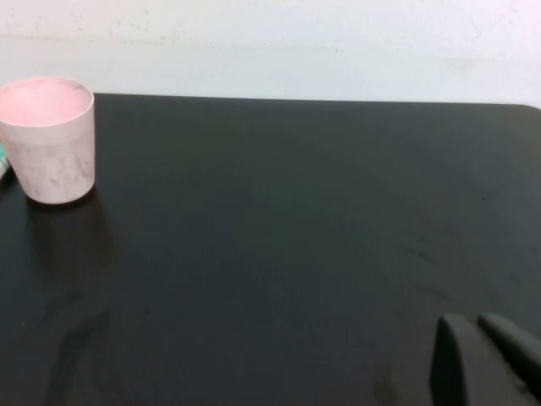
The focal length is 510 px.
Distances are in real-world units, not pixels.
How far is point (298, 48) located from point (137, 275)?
14.29 inches

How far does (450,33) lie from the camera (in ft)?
2.072

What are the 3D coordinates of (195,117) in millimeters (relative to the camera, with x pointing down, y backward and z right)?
(-103, -576, -77)

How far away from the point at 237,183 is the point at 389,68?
0.289m

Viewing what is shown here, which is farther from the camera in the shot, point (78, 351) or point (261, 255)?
point (261, 255)

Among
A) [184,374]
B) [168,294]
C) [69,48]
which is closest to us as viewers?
[184,374]

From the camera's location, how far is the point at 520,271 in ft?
1.460

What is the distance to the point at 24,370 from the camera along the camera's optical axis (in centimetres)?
32.6

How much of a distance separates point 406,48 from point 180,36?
0.906 feet

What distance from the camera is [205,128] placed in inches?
22.09

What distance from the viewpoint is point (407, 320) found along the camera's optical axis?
390mm

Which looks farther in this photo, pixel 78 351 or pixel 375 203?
pixel 375 203

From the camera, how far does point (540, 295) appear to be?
425 millimetres

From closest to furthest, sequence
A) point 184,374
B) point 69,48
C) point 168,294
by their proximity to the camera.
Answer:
point 184,374 → point 168,294 → point 69,48

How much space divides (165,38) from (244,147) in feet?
0.559

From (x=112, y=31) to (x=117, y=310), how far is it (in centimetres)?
35.6

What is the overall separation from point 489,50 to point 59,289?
1.892ft

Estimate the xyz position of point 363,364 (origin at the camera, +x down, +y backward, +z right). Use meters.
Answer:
(0.108, -0.357, 0.069)

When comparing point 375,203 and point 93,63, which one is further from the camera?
point 93,63

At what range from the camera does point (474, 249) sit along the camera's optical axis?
0.459 meters

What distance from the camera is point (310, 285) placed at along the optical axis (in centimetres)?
40.7

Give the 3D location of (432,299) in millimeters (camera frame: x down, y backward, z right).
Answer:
(72, -408, 134)

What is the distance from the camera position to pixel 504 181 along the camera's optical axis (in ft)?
1.794
